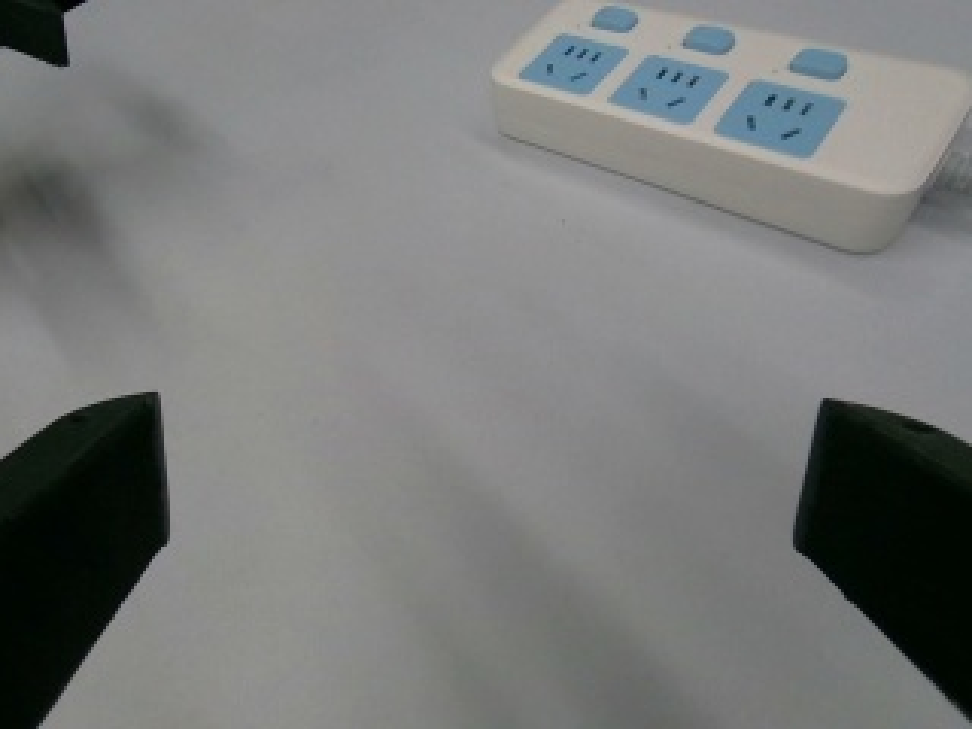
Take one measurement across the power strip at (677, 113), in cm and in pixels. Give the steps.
True span ≈ 16.1 cm
Edge pixels: (492, 74), (935, 167)
Apparent span = √((935 − 492)² + (167 − 74)²) = 453 px
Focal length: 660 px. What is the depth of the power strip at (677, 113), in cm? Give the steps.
Depth = focal length × true span ÷ apparent span = 660 × 16.1 ÷ 453 = 23.5 cm
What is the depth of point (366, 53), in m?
0.36
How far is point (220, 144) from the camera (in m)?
0.35
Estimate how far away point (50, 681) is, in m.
0.07
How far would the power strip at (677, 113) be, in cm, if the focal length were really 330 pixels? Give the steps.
Depth = focal length × true span ÷ apparent span = 330 × 16.1 ÷ 453 = 11.7 cm
